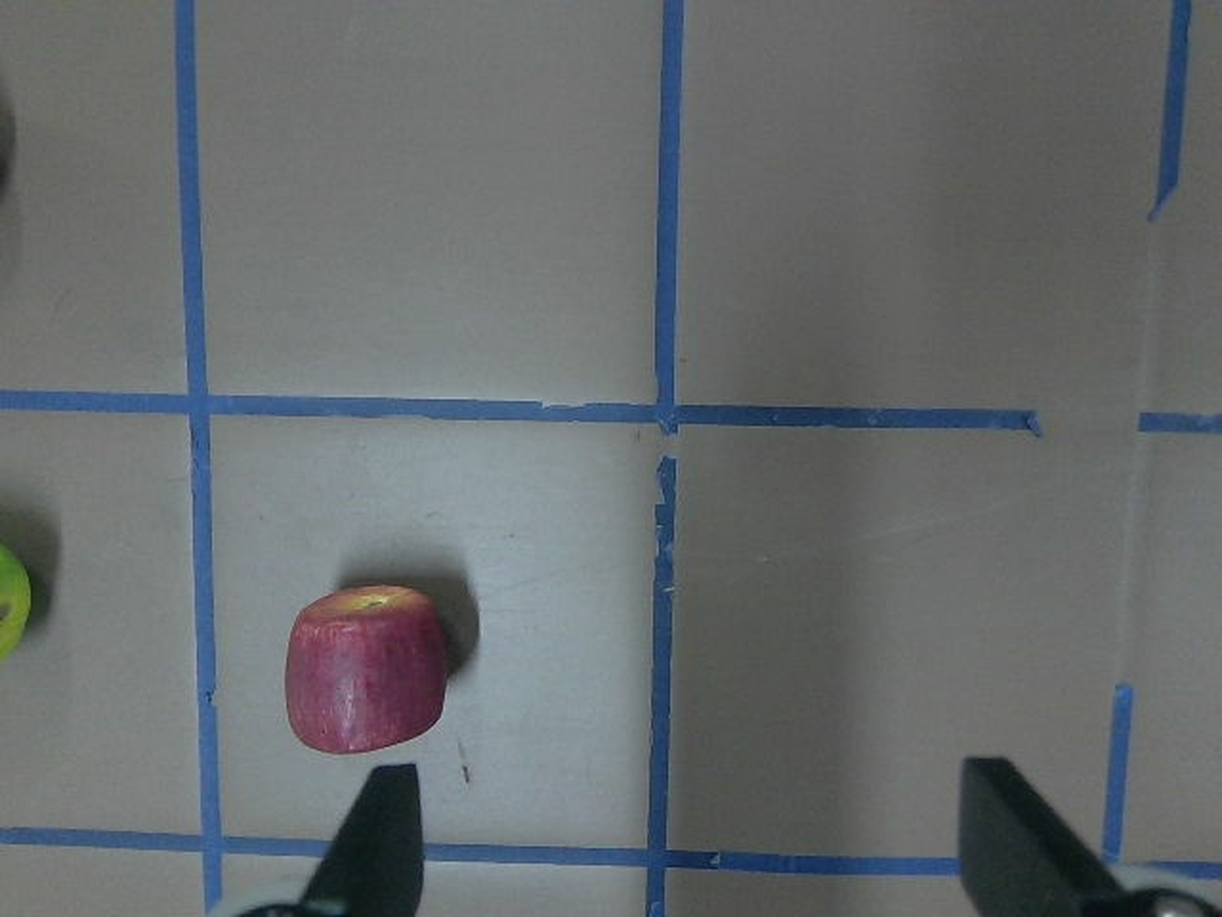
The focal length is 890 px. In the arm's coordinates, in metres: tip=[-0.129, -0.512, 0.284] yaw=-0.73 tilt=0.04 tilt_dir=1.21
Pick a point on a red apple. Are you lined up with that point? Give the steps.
Red apple: pixel (367, 648)
Spot straight below the gripper: (654, 531)
Offset right in the image ≈ -0.130 m
Offset up in the image ≈ -0.040 m
Image right, in the arm's axes = (cos(yaw), sin(yaw)) = (cos(-0.73), sin(-0.73)) = (0.745, -0.667)
Image up, in the arm's axes = (-sin(yaw), cos(yaw)) = (0.667, 0.745)
Move = offset right * image right + offset up * image up = -0.130 * (0.745, -0.667) + (-0.040) * (0.667, 0.745) = (-0.124, 0.057) m
New position = tip + move = (-0.129, -0.512) + (-0.124, 0.057) = (-0.253, -0.455) m
Length of the move = sqrt((-0.124)^2 + 0.057^2) = 0.136 m
Lined up (within 0.02 m)? 0.136 >= 0.02, so no
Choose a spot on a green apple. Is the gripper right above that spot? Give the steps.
Green apple: pixel (14, 583)
Spot straight below the gripper: (654, 531)
Offset right in the image ≈ -0.322 m
Offset up in the image ≈ -0.016 m
Image right, in the arm's axes = (cos(yaw), sin(yaw)) = (cos(-0.73), sin(-0.73)) = (0.745, -0.667)
Image up, in the arm's axes = (-sin(yaw), cos(yaw)) = (0.667, 0.745)
Move = offset right * image right + offset up * image up = -0.322 * (0.745, -0.667) + (-0.016) * (0.667, 0.745) = (-0.251, 0.203) m
New position = tip + move = (-0.129, -0.512) + (-0.251, 0.203) = (-0.380, -0.309) m
Length of the move = sqrt((-0.251)^2 + 0.203^2) = 0.323 m
Lined up (within 0.02 m)? 0.323 >= 0.02, so no
